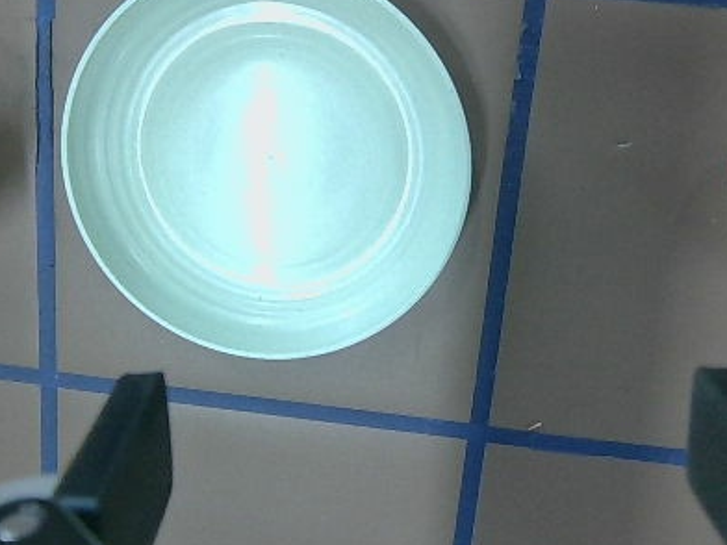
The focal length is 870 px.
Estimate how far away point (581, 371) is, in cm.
44.9
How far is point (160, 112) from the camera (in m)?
0.427
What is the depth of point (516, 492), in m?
0.471
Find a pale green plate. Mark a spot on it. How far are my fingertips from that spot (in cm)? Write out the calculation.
Where the fingertips would meet: pixel (428, 389), depth ≈ 15.9 cm
Pale green plate: pixel (266, 139), depth ≈ 42.7 cm
Forward = object depth − fingertip depth = 42.7 − 15.9 = 26.8 cm
Right of the fingertips ≈ -6.0 cm
Down from the fingertips ≈ -5.8 cm
Distance = √(forward² + right² + down²) = √(26.8² + (-6.0)² + (-5.8)²) = 28.1 cm
